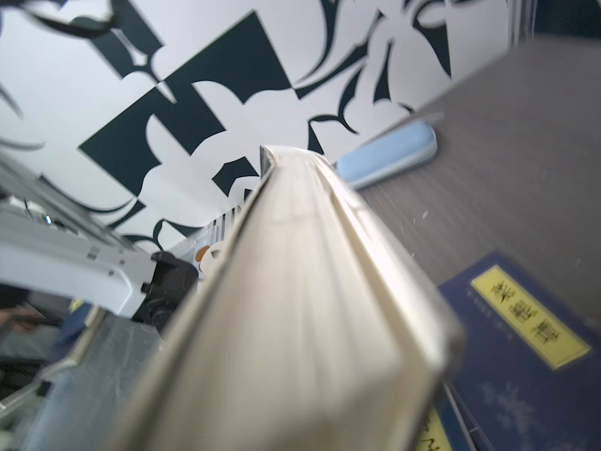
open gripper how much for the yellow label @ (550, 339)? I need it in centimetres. The width across the yellow label @ (550, 339) works out to 3.4 centimeters.
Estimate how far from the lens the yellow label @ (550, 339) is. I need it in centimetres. In this image, the depth of the yellow label @ (550, 339) is roughly 21.7 centimeters.
